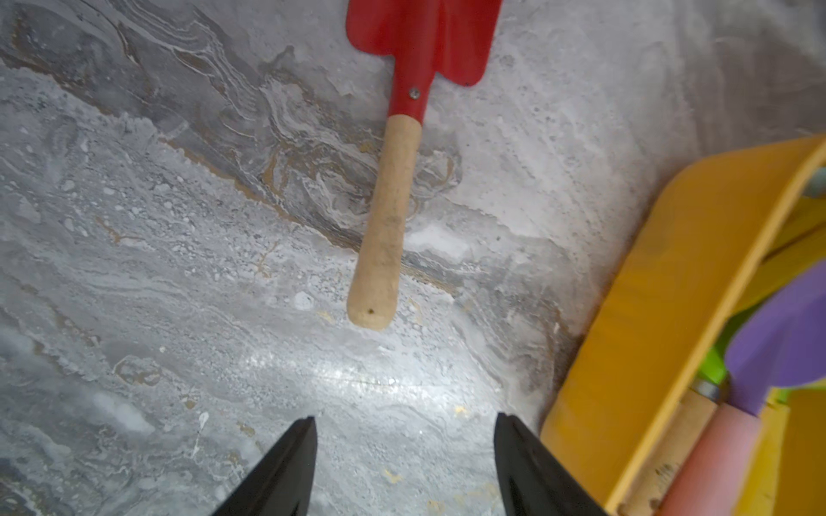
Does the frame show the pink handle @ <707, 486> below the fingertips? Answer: Yes
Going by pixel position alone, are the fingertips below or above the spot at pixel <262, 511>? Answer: Above
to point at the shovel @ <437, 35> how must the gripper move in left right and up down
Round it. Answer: Right: 1 cm / up: 12 cm
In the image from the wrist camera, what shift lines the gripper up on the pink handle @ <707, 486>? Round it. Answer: Right: 17 cm / down: 9 cm
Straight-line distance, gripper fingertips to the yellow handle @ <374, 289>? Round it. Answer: 5 cm
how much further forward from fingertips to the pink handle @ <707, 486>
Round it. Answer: 3 cm
